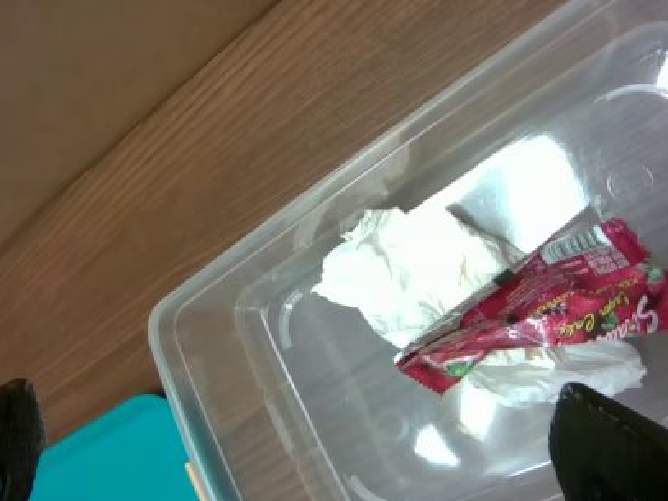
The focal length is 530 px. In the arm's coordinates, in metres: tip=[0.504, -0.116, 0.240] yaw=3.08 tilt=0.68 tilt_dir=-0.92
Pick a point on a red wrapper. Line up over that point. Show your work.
Red wrapper: pixel (585, 293)
Where the gripper would land: (475, 312)
Gap right in the picture ≈ 0.047 m
Gap up in the picture ≈ 0.011 m
Picture right, in the arm's axes = (cos(yaw), sin(yaw)) = (cos(3.08), sin(3.08)) = (-0.998, 0.062)
Picture up, in the arm's axes = (-sin(yaw), cos(yaw)) = (-0.062, -0.998)
Move = gap right * picture right + gap up * picture up = 0.047 * (-0.998, 0.062) + 0.011 * (-0.062, -0.998) = (-0.048, -0.008) m
Target = tip + move = (0.504, -0.116) + (-0.048, -0.008) = (0.456, -0.124) m
Distance to move = sqrt((-0.048)^2 + (-0.008)^2) = 0.049 m
Already lined up (within 0.02 m)? 0.049 >= 0.02, so no
